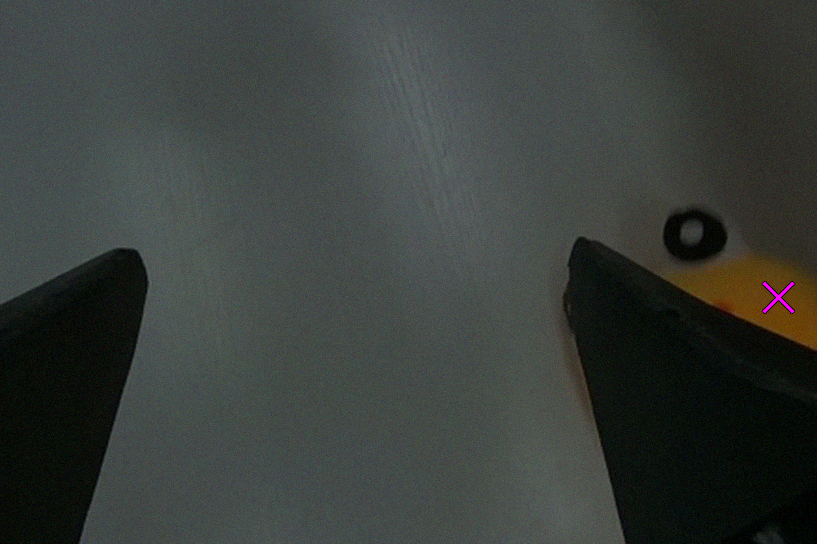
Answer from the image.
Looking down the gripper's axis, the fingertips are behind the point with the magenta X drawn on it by 7.9 cm.
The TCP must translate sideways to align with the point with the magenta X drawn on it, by 17.9 cm right.
